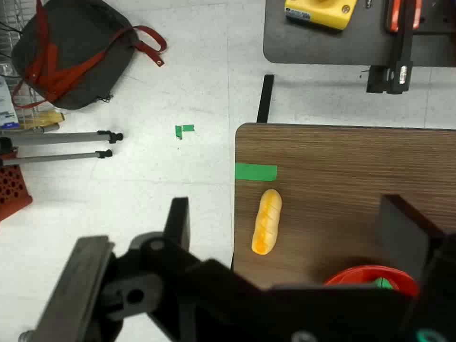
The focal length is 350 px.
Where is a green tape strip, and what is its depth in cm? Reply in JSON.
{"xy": [256, 172], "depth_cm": 50.8}
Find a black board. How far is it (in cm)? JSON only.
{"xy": [322, 47], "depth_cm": 44.5}
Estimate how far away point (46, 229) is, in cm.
154.5
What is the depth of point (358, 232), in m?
0.496
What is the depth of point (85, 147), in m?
1.381
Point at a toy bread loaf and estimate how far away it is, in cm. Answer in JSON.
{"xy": [267, 221], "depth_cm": 48.7}
